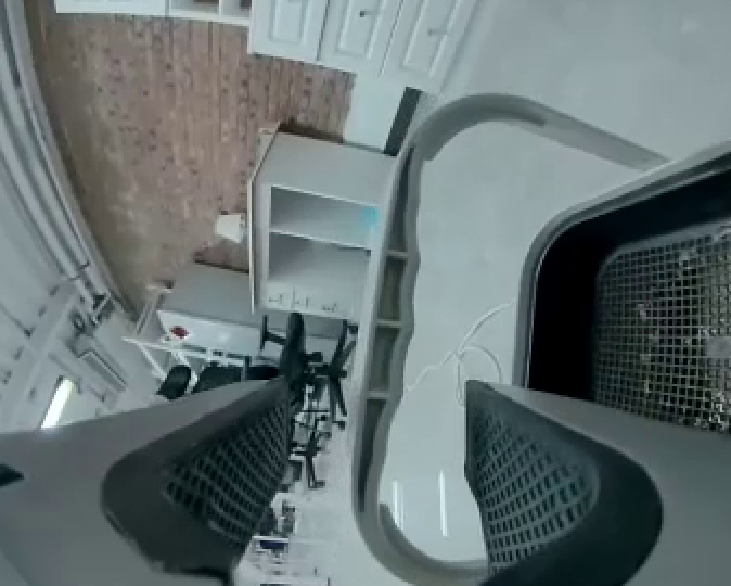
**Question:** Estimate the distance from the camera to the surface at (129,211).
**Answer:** 2.27 m.

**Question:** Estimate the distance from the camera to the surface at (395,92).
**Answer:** 1.48 m.

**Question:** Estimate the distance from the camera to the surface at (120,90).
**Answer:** 1.46 m.

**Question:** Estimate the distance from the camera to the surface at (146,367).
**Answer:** 4.35 m.

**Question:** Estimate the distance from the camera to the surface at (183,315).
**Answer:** 2.38 m.

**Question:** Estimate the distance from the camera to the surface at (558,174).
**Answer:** 0.50 m.

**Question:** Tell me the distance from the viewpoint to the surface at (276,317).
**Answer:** 2.57 m.

